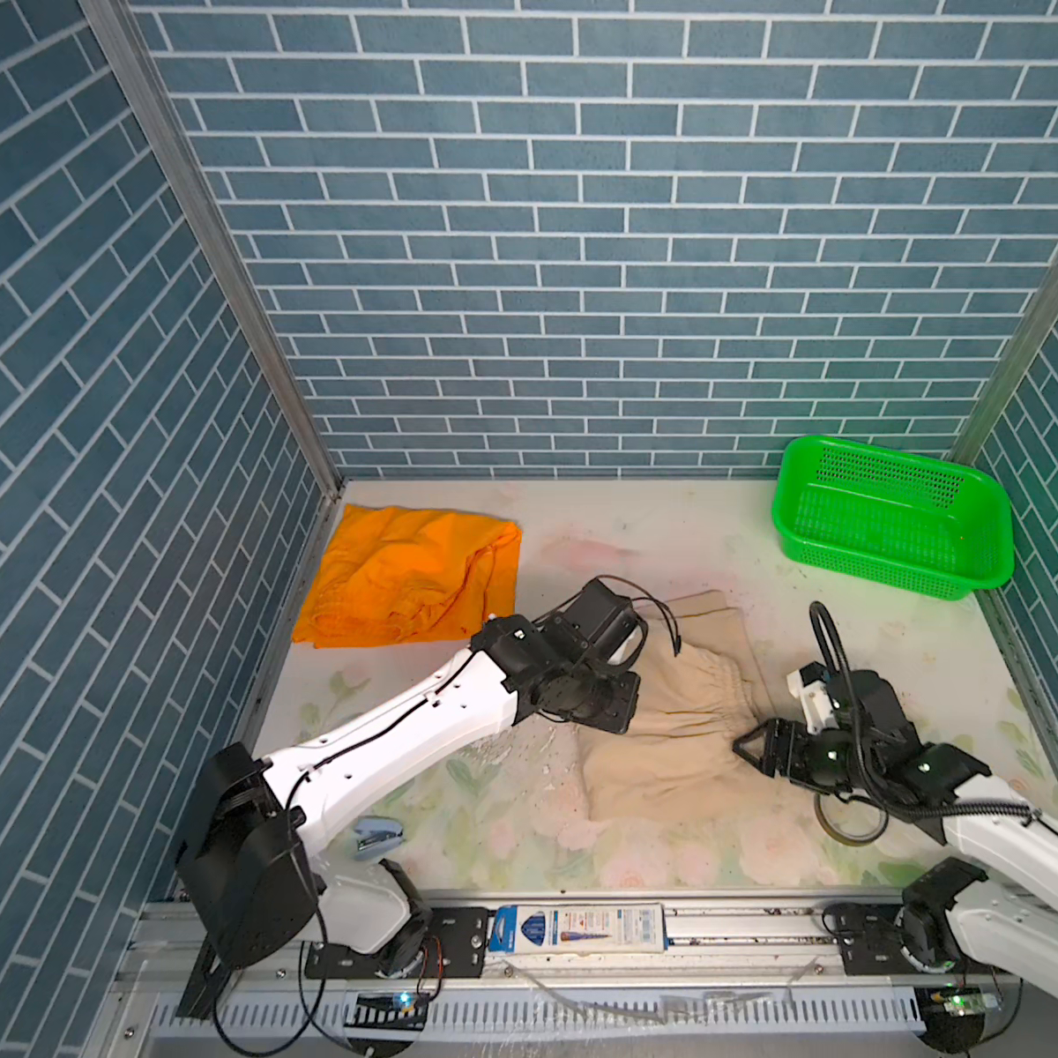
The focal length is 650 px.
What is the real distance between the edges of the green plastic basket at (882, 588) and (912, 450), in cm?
28.3
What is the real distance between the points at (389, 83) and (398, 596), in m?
0.683
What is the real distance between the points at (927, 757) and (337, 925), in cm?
56.1
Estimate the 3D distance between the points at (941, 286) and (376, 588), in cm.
99.4
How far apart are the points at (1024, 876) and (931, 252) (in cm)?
81.9
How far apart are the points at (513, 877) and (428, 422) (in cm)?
77.0
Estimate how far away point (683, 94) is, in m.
0.792
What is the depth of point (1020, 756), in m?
0.907
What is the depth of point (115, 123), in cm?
75.8
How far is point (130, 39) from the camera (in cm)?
73.1
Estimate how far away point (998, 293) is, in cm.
99.4
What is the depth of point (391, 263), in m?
0.957
